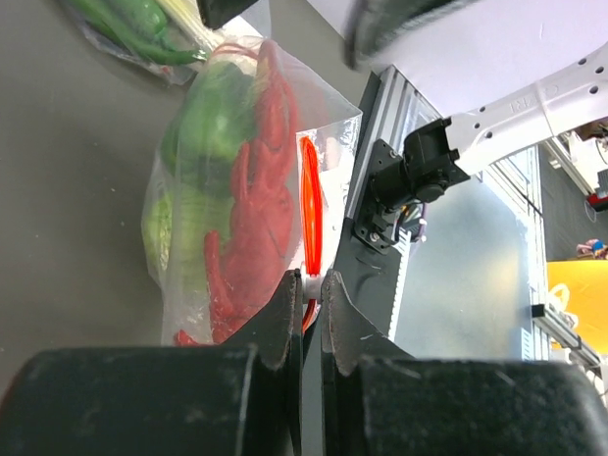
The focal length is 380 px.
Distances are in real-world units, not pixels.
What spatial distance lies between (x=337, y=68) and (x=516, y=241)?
1.863 ft

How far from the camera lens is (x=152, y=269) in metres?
0.34

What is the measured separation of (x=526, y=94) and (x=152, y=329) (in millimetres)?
450

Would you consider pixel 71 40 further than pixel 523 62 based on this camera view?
No

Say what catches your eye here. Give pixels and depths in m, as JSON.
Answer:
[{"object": "strip", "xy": [310, 201], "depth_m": 0.136}]

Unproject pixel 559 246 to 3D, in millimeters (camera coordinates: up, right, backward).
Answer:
(-149, 2050, -3012)

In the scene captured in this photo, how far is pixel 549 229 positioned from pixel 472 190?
2.72 m

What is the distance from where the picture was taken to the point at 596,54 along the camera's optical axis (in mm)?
370

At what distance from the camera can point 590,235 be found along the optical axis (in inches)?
143.37

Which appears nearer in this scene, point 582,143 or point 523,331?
point 523,331

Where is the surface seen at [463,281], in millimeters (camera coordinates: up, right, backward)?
(-96, 283, -673)

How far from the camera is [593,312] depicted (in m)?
1.44

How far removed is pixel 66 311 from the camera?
0.998 feet

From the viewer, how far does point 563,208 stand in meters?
3.38

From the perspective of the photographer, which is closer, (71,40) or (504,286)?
(71,40)

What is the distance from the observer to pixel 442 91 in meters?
0.77

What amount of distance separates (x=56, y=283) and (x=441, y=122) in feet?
1.46

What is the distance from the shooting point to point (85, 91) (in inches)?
14.45
